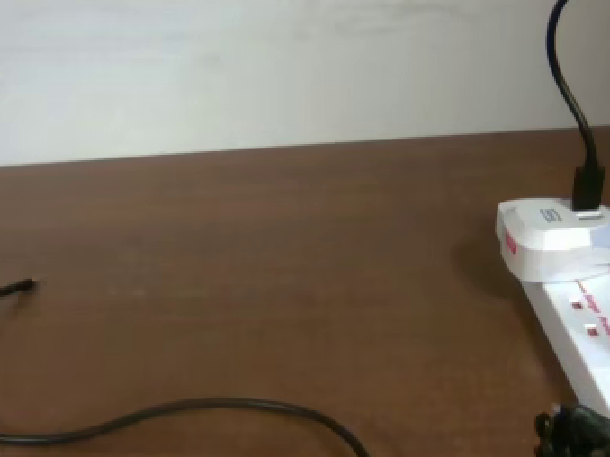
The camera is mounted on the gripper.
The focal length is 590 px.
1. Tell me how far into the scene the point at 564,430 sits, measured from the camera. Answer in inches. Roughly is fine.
Roughly 4 in.
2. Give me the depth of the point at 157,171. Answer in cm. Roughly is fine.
Roughly 59 cm.
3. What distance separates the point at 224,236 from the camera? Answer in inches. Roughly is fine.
Roughly 19 in.
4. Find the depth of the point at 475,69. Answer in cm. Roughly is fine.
Roughly 59 cm.
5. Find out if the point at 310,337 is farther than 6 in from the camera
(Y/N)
Y.
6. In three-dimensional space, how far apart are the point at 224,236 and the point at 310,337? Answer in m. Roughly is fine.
Roughly 0.14 m.
